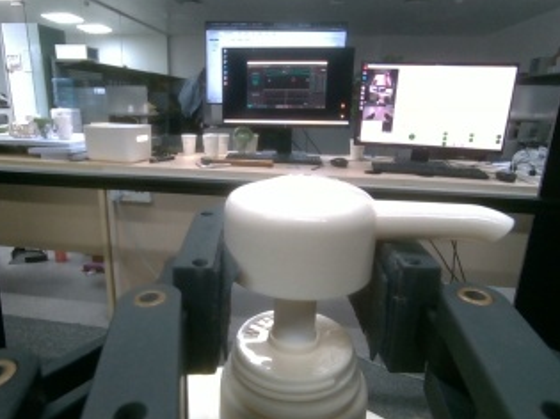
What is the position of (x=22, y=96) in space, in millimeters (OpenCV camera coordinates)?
(-3095, -1356, 4413)

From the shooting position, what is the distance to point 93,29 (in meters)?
4.43

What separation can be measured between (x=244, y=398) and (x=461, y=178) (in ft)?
5.20

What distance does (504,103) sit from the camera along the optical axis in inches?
63.39

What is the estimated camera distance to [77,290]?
6.449 ft

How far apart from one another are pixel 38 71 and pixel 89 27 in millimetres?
809

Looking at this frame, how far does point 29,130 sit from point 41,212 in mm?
409

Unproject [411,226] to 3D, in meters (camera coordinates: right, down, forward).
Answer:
(0.029, 0.004, 0.087)

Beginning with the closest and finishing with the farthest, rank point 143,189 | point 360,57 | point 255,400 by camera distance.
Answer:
1. point 255,400
2. point 143,189
3. point 360,57

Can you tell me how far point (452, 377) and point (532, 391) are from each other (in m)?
0.02

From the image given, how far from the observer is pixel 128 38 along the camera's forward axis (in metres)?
4.48

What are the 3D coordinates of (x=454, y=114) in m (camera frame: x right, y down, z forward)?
(0.721, -0.396, 1.648)

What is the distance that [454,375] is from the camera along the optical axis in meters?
0.07

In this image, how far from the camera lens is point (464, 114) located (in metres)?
1.64

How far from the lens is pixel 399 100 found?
1.66 m

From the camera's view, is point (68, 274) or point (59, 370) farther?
point (68, 274)

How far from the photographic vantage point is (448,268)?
1442 millimetres

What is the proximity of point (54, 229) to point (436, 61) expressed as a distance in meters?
1.77

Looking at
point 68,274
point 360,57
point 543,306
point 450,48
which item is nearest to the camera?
point 543,306

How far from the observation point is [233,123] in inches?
71.62

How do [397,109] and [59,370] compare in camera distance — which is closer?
[59,370]

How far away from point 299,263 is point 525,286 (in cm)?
135.3

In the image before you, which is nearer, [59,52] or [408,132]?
[408,132]
